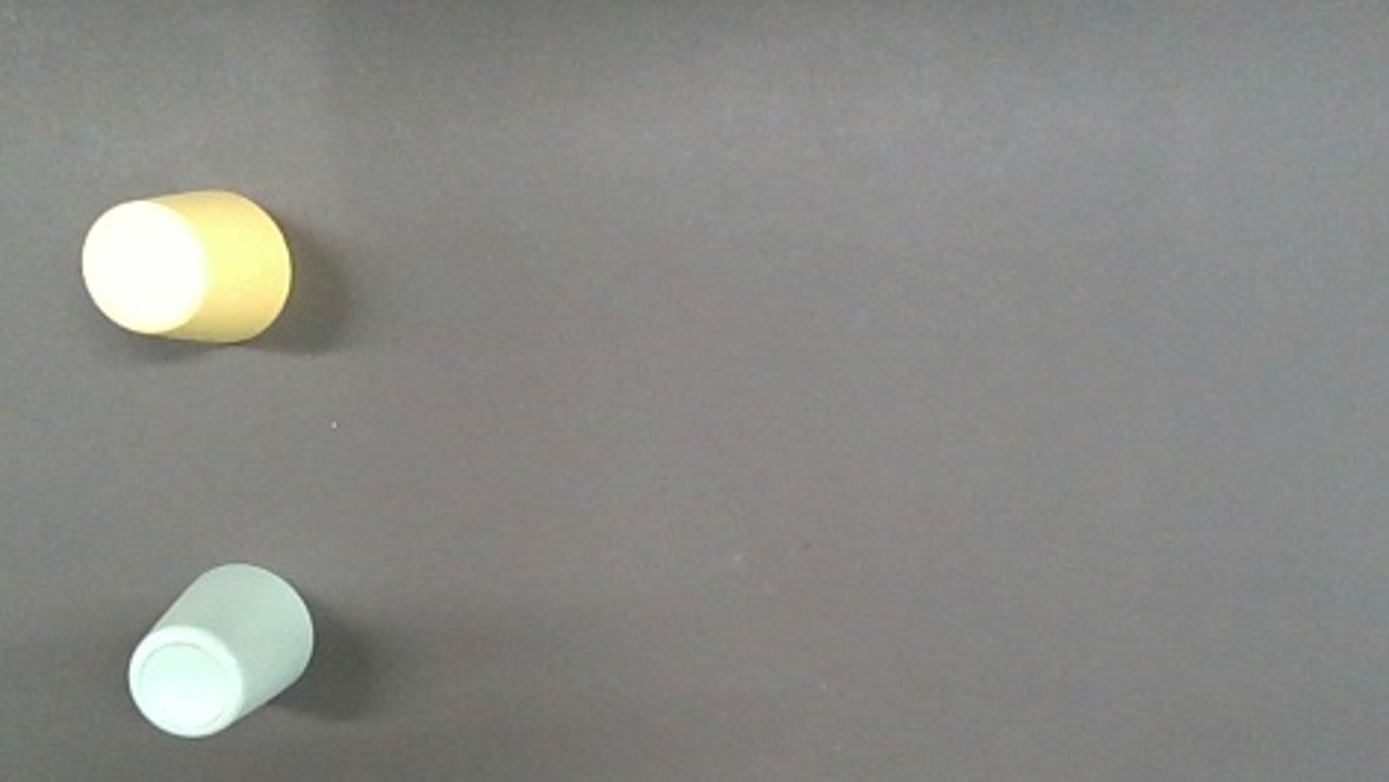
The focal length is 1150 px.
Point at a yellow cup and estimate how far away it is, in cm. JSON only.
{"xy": [190, 267], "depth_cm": 49.9}
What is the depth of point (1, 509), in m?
0.610
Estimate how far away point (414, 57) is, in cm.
55.3
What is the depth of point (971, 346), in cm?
58.1
